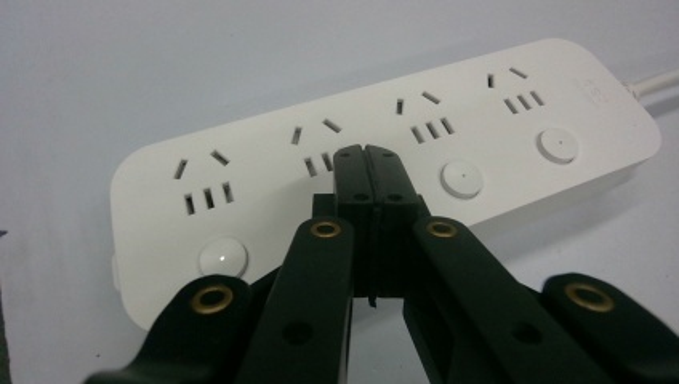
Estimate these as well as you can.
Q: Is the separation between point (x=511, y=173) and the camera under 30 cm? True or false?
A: True.
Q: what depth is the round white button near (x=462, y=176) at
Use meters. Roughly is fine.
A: The range from the camera to the round white button near (x=462, y=176) is 0.12 m.
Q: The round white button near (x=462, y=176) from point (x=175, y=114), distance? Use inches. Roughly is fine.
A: Going straight from the round white button near (x=462, y=176) to point (x=175, y=114) covers 5 in.
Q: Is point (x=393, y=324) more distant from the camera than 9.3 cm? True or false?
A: True.
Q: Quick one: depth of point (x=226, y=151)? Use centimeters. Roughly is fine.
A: The estimated depth of point (x=226, y=151) from the camera is 13 cm.
